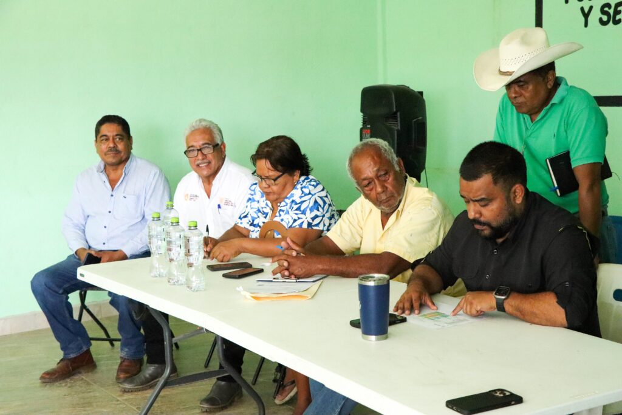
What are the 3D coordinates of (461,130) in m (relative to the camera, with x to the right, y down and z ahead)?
(1.14, -0.58, 5.49)

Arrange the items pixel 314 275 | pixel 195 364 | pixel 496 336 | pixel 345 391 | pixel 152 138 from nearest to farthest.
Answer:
pixel 345 391, pixel 496 336, pixel 314 275, pixel 195 364, pixel 152 138

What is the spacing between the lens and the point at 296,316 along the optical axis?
2322 mm

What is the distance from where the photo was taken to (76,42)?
5117 mm

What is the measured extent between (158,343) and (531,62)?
242cm

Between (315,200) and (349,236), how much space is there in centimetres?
35

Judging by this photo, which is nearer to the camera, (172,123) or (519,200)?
(519,200)

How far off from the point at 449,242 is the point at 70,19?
3.59m

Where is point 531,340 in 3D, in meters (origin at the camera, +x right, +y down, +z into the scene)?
(0.60, 0.36, 1.98)

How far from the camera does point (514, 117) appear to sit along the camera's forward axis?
127 inches

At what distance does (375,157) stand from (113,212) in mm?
2134

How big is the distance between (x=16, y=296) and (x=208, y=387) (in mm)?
2012

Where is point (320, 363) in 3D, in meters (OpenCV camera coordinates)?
(0.02, 0.40, 1.84)

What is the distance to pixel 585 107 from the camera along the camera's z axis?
9.70 feet

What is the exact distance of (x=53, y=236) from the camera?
5199 millimetres

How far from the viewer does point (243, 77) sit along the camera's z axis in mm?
5754

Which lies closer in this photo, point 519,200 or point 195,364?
point 519,200

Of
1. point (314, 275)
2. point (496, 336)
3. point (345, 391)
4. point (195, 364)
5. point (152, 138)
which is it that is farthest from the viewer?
point (152, 138)

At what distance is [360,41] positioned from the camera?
247 inches

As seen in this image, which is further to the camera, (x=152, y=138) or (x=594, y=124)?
(x=152, y=138)

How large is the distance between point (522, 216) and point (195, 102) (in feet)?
12.1

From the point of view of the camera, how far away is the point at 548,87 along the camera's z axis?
9.93ft

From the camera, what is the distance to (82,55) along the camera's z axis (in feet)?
16.9
